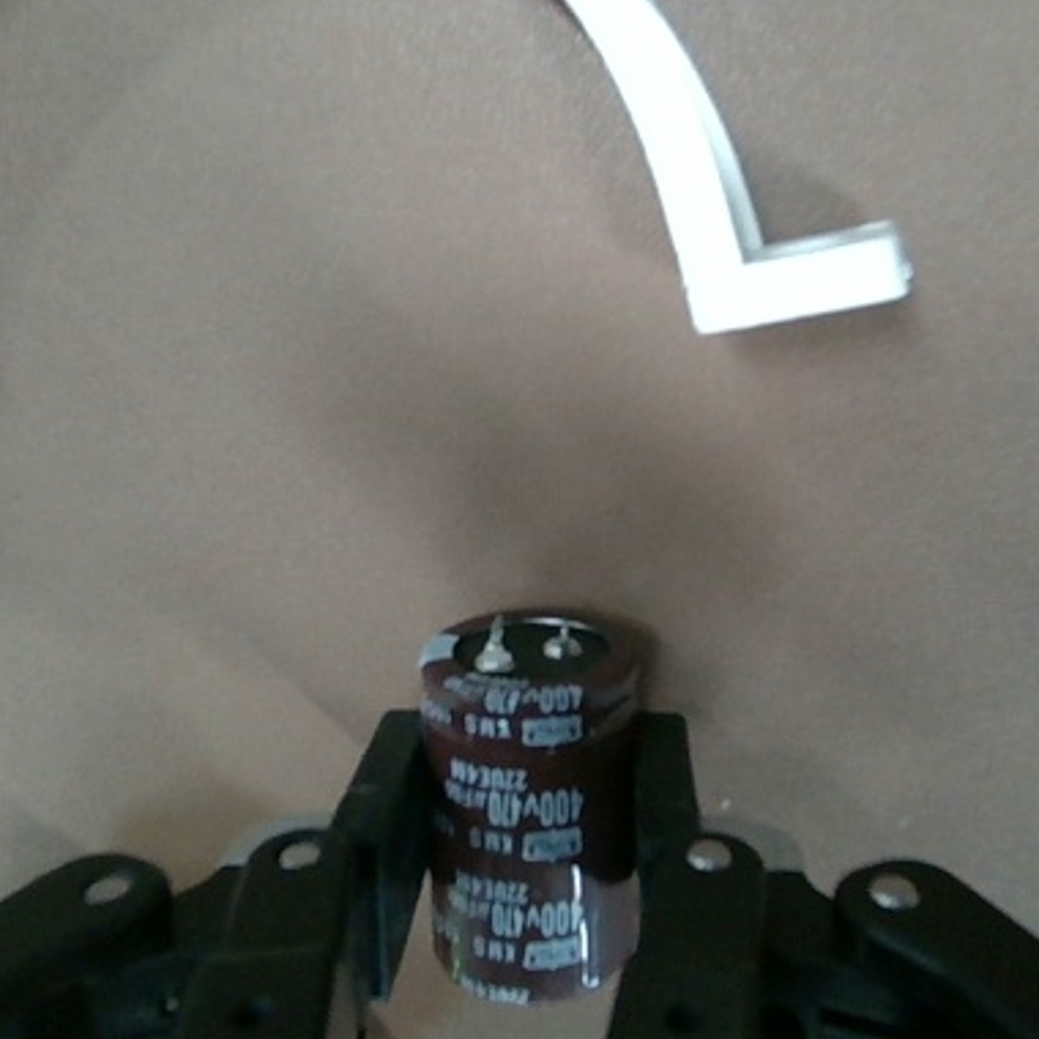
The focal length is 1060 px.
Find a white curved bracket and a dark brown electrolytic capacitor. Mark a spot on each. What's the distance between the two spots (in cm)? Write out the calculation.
White curved bracket: pixel (807, 277), depth ≈ 12.6 cm
Dark brown electrolytic capacitor: pixel (526, 799), depth ≈ 13.6 cm
Difference in the image plane ≈ 7.4 cm
Depth difference = 13.6 - 12.6 = 1.0 cm
Straight-line distance = √(difference in the image plane² + depth difference²) = √(7.4² + 1.0²) = 7.5 cm
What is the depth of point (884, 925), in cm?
10.5
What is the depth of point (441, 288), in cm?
15.8
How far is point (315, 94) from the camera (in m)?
0.15
